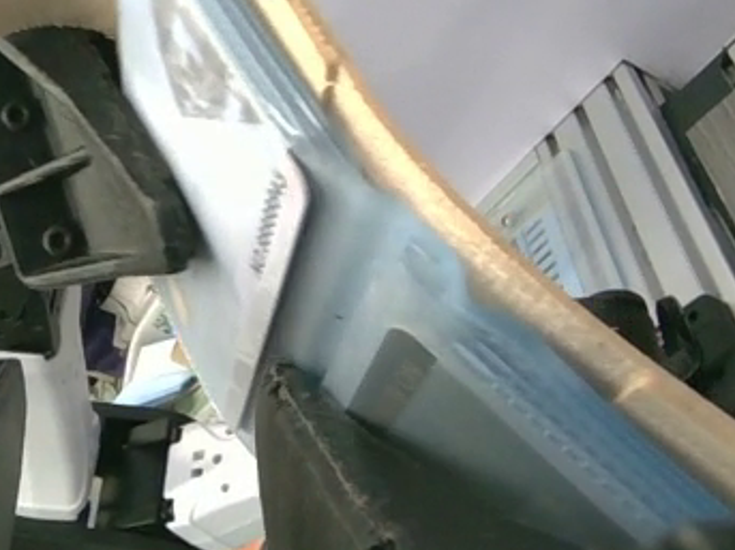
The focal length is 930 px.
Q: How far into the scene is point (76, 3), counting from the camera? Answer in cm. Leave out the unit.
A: 15.3
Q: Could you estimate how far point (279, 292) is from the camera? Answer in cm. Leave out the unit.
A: 12.7
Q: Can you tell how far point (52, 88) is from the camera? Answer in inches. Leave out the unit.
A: 6.2
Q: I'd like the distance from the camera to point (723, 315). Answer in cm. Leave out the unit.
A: 54.7
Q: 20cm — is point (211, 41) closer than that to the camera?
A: yes
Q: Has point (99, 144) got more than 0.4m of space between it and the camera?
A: no
